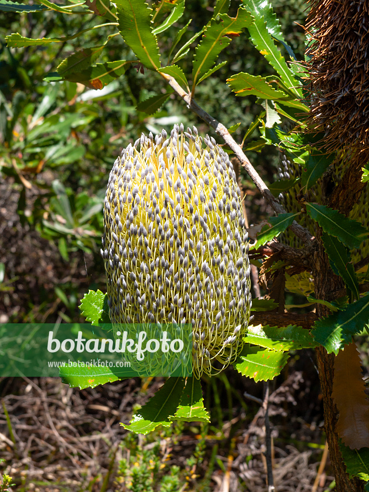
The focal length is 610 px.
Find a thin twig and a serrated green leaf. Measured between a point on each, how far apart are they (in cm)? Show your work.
Thin twig: pixel (239, 155), depth ≈ 36.9 cm
Serrated green leaf: pixel (217, 41), depth ≈ 36.4 cm
Difference across the image ≈ 6.9 cm
Depth difference = 36.9 - 36.4 = 0.5 cm
Straight-line distance = sqrt(difference across the image^2 + depth difference^2) = sqrt(6.9^2 + 0.5^2) = 6.9 cm
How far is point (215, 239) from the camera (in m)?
0.318
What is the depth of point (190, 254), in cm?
31.4
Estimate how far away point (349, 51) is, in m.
0.307
